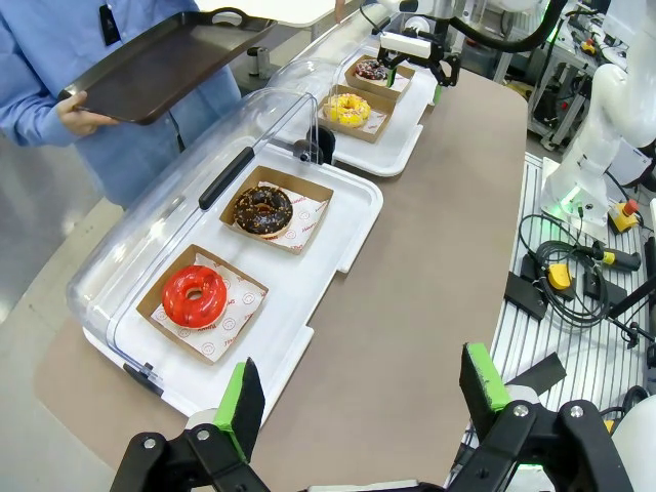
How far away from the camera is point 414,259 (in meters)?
0.58

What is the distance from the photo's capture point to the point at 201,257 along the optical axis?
1.736ft

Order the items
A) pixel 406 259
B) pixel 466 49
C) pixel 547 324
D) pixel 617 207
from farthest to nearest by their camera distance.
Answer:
1. pixel 466 49
2. pixel 617 207
3. pixel 547 324
4. pixel 406 259

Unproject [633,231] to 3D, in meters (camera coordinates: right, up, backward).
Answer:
(0.922, 0.058, -0.843)

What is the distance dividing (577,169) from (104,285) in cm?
99.4

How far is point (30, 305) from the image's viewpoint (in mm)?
1347

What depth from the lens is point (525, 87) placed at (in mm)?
2205

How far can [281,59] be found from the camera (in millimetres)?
2285

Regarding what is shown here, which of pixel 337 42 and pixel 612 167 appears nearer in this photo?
pixel 337 42

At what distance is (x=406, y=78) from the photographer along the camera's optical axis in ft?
2.78

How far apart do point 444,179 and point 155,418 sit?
2.069ft

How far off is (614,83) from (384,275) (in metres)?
0.69

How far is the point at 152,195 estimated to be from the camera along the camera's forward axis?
38.9 cm

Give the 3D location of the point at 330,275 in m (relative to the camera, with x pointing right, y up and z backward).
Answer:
(0.006, -0.036, -0.534)

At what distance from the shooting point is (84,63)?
0.46m

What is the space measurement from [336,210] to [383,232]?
85 mm

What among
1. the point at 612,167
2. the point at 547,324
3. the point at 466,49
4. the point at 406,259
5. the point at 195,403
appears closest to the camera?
the point at 195,403

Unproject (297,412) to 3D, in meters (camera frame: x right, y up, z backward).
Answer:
(-0.037, -0.207, -0.444)

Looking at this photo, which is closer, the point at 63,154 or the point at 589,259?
the point at 589,259

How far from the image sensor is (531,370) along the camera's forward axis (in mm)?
622

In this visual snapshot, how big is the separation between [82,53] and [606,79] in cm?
106.5

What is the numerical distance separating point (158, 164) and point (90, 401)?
1.418 feet
